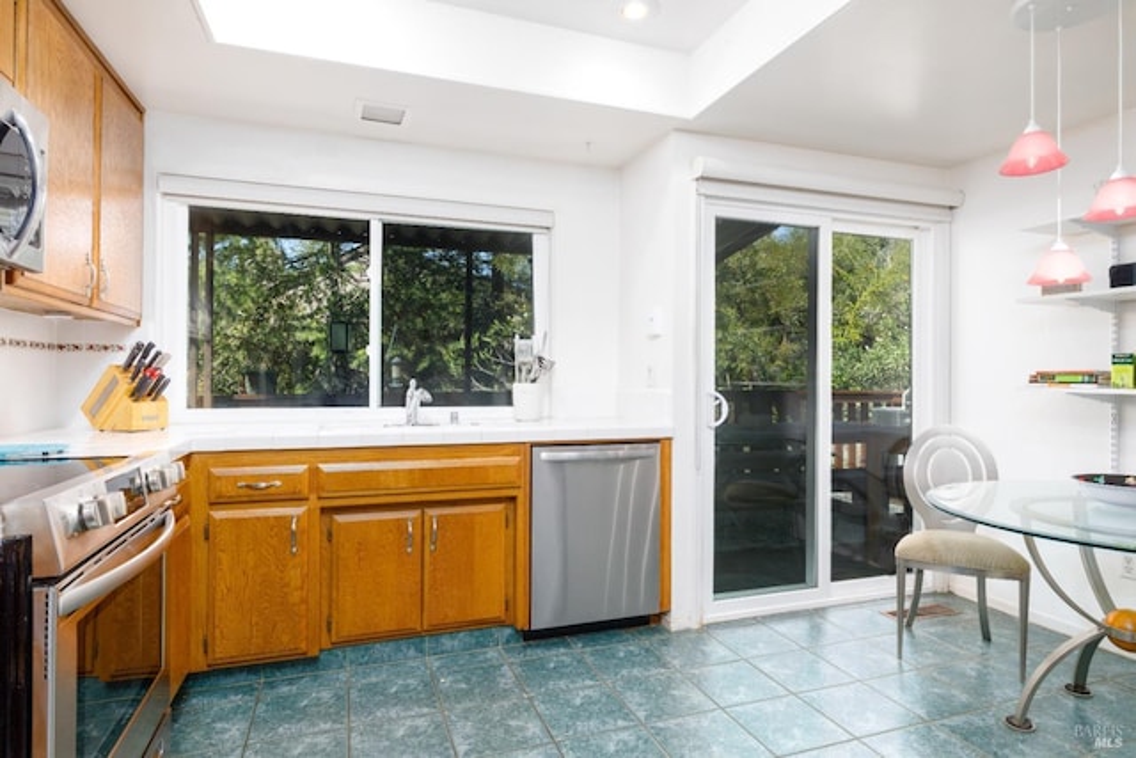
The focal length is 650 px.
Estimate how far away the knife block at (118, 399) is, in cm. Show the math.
Edges: (81, 406), (168, 406)
Actual size ≈ 33.9 cm
Size in the image = 168 − 81 = 87 px
Depth = focal length × actual size / size in the image = 650 × 33.9 / 87 = 253.3 cm
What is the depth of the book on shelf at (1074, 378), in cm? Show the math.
Edges: (1028, 377), (1110, 378)
Actual size ≈ 33.5 cm
Size in the image = √((1110 − 1028)² + (378 − 377)²) = 82 px
Depth = focal length × actual size / size in the image = 650 × 33.5 / 82 = 265.5 cm
